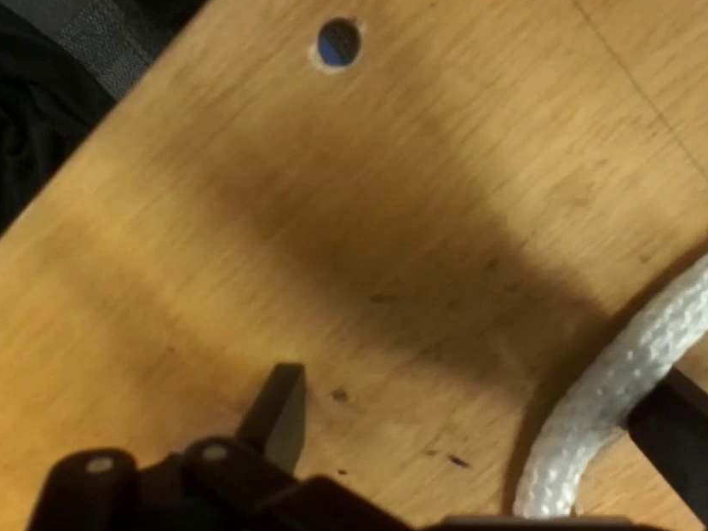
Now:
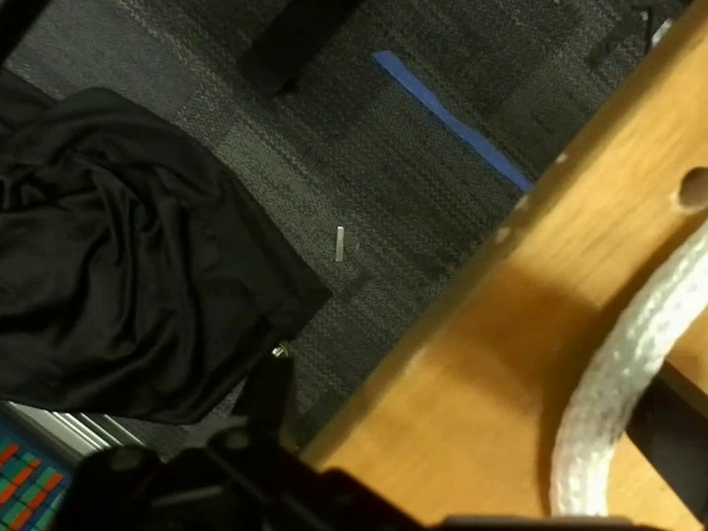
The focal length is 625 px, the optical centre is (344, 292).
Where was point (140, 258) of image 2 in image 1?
[5, 184]
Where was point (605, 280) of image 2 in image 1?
[237, 148]
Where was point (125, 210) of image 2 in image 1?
out of view
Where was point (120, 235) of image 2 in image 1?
out of view
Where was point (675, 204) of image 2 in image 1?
[313, 61]
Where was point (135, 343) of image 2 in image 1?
out of view
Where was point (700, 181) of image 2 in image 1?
[343, 38]
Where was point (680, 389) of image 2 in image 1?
on the gripper
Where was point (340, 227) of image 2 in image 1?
hidden
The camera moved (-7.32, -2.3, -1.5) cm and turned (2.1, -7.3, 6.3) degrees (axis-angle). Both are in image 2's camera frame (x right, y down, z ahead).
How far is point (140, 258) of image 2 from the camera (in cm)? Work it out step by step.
In image 1: (5, 184)
Lens distortion: small
Without the rotation = (5, 184) rotated by (-2.1, 7.3, -6.3) degrees = (95, 244)
Disparity in x = 95 − 140 = -45 px
Pixels from centre = 95 − 344 = -249 px
Depth = (focal length × move right − pixels from centre × move ahead) ÷ disparity = (625 × (-7.32) − (-249) × (-1.5)) ÷ (-45) = (-4575 − 373.5) ÷ (-45) = -4948.5 ÷ (-45) = 110.0 cm
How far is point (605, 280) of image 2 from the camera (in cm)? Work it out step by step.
In image 1: (237, 148)
Lens distortion: small
Without the rotation = (237, 148) rotated by (-2.1, 7.3, -6.3) degrees = (304, 182)
Disparity in x = 304 − 605 = -301 px
Pixels from centre = 304 − 344 = -40 px
Depth = (focal length × move right − pixels from centre × move ahead) ÷ disparity = (625 × (-7.32) − (-40) × (-1.5)) ÷ (-301) = (-4575 − 60) ÷ (-301) = -4635 ÷ (-301) = 15.4 cm
